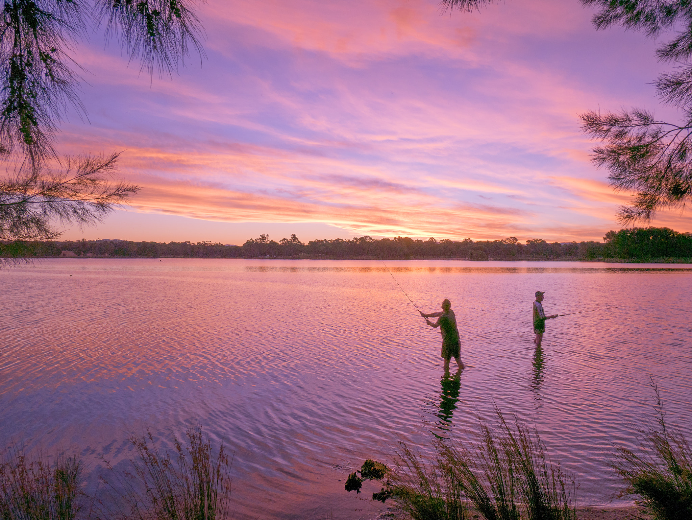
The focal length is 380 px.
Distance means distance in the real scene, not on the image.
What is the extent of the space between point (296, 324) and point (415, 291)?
74.0ft

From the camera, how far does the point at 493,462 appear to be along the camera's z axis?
483 cm

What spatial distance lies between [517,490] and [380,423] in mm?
4176

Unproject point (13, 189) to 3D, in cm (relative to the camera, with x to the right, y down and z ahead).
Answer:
(-463, -98, 535)

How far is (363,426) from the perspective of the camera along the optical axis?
7.85m

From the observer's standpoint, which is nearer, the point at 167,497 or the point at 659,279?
the point at 167,497

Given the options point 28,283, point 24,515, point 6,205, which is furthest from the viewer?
point 28,283

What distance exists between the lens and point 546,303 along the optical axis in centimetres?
2973

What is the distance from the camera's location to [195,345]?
613 inches

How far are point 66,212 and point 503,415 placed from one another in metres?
8.95

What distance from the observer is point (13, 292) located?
3366 cm

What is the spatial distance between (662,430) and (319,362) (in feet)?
29.7

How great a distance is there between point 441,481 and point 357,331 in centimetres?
1329

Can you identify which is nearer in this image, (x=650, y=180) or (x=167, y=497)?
(x=167, y=497)

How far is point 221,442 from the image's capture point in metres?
7.00

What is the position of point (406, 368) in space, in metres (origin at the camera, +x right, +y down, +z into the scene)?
(1.95, 3.46, 12.29)

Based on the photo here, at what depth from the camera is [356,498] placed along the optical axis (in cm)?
527

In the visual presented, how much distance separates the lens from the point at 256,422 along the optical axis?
8156 mm

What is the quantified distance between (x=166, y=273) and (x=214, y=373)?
61729 millimetres

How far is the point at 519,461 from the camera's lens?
4.24m

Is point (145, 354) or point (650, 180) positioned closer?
point (650, 180)

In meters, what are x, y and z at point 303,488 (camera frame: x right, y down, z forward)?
(-0.62, 3.33, 5.62)

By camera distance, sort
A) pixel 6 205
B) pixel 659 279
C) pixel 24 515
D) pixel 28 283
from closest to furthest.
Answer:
pixel 24 515 < pixel 6 205 < pixel 28 283 < pixel 659 279
